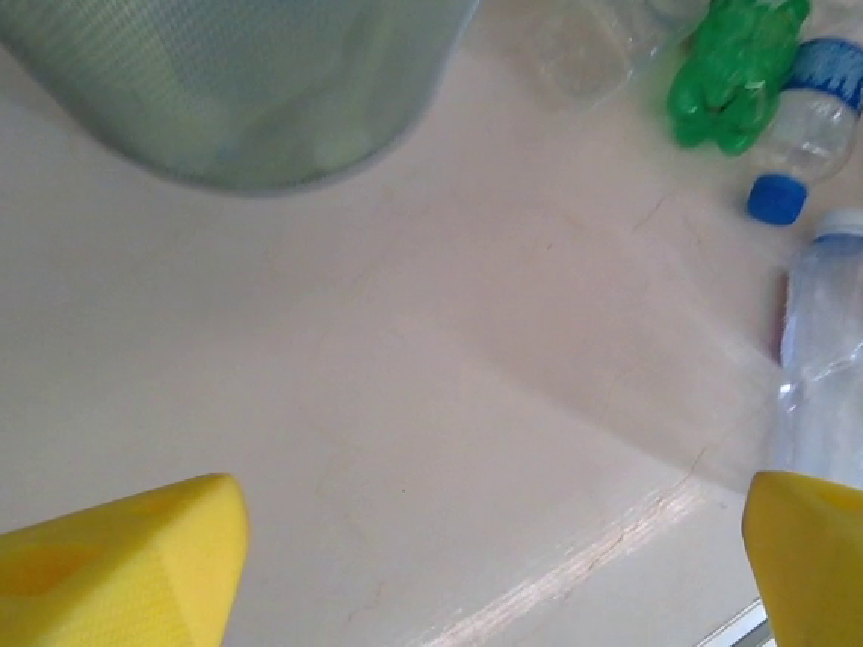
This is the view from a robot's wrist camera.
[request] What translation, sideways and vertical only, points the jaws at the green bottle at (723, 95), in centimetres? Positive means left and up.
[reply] (-13.0, 2.3)
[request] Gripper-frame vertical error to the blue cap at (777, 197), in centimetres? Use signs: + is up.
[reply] -3.2
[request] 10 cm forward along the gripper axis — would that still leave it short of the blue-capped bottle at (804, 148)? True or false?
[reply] True.
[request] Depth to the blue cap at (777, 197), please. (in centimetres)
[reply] 34.5
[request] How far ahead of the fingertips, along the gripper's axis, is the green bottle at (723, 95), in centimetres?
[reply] 27.6
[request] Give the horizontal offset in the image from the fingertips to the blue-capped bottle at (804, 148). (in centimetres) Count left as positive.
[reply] -18.4
